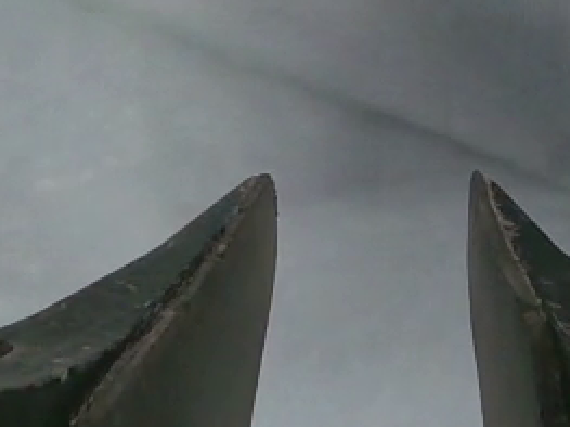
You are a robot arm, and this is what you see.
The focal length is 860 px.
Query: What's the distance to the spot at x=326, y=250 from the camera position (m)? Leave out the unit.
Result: 0.19
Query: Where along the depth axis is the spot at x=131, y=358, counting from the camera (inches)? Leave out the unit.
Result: 3
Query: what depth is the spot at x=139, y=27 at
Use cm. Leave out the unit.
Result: 17
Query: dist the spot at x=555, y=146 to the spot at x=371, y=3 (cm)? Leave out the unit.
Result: 6
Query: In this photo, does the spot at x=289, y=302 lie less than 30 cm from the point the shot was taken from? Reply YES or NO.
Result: YES
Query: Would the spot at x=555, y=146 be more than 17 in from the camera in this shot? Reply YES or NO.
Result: NO
